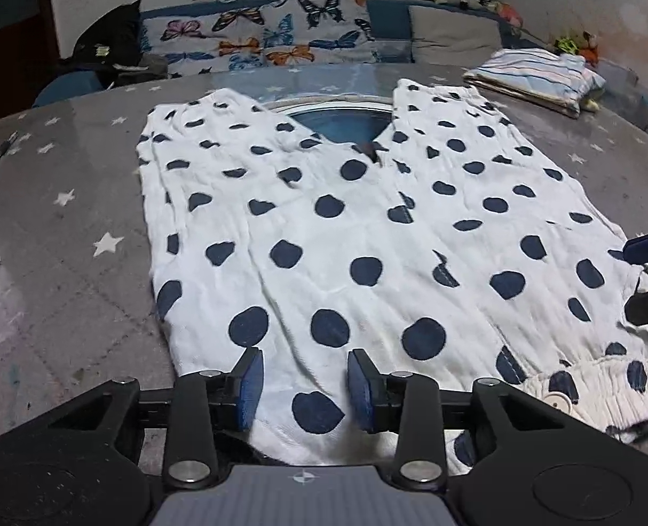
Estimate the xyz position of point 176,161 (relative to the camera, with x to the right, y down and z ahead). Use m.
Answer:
(-0.126, -0.087, 0.317)

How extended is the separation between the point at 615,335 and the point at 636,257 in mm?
81

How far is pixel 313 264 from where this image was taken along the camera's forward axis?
219 mm

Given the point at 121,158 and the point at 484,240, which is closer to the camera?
the point at 484,240

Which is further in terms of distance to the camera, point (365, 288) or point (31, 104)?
point (31, 104)

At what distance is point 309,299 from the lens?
19.4 centimetres

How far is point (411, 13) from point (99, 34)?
1649 mm

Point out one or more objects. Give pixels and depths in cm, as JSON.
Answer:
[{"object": "starred table", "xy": [52, 228], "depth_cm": 25.7}, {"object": "spotted trousers", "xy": [356, 228], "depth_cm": 24.7}, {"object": "folded striped cloth", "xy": [535, 81], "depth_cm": 52.7}]

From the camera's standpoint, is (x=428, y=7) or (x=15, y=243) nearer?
(x=15, y=243)

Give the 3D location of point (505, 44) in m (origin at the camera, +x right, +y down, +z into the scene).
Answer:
(1.142, -1.345, 2.005)

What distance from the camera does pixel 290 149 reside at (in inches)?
13.41

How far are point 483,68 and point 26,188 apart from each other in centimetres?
69.6

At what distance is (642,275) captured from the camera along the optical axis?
0.683ft

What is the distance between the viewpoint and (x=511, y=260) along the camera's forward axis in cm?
22.2

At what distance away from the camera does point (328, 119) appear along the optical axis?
41.7cm

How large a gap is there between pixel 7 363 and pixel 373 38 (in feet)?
7.177

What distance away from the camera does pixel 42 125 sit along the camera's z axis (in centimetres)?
44.4

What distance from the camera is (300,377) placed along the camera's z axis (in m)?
0.156
